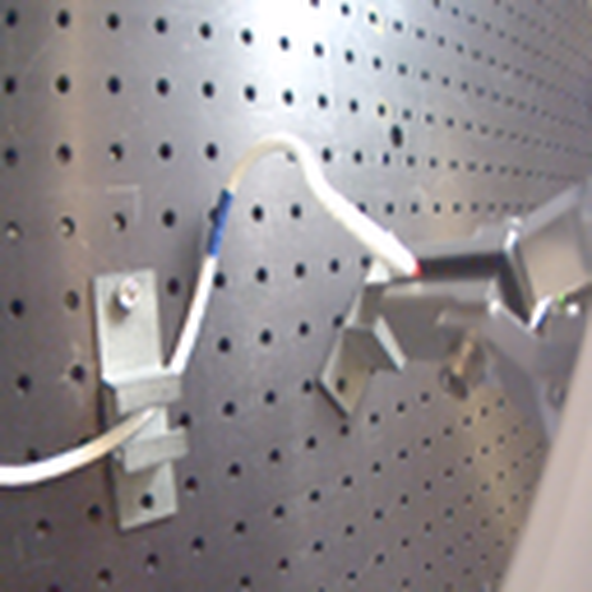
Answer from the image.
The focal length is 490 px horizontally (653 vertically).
<question>I need to know which of the point at (39, 94) and the point at (215, 344) is farther from the camera.</question>
<answer>point at (215, 344)</answer>
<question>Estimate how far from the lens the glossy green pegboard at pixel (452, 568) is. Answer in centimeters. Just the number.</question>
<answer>no glossy green pegboard visible</answer>
<question>Find the pegboard. Give the pixel, then the depth in centimeters.</question>
<answer>(256, 94), 25.7 centimeters</answer>
<question>Where in the image can you see a bracket?</question>
<answer>(131, 381)</answer>
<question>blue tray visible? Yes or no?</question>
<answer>no</answer>
